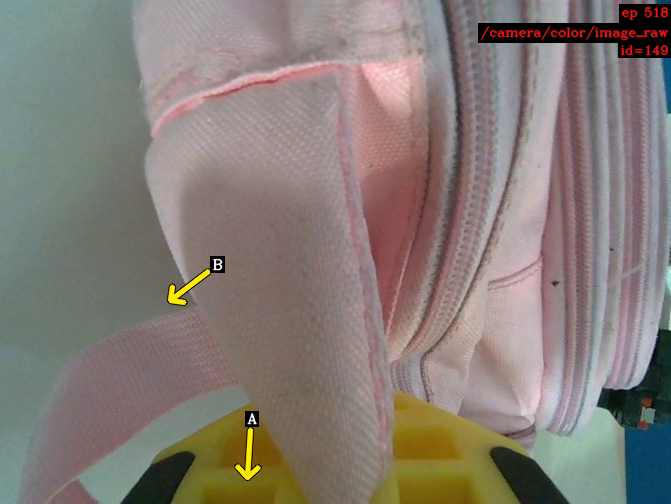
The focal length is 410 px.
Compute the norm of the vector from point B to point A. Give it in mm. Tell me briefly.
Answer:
Around 130 millimeters.
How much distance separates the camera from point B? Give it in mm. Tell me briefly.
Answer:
Somewhere near 175 millimeters.
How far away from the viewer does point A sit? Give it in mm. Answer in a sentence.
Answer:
Point A sits about 59 millimeters away.
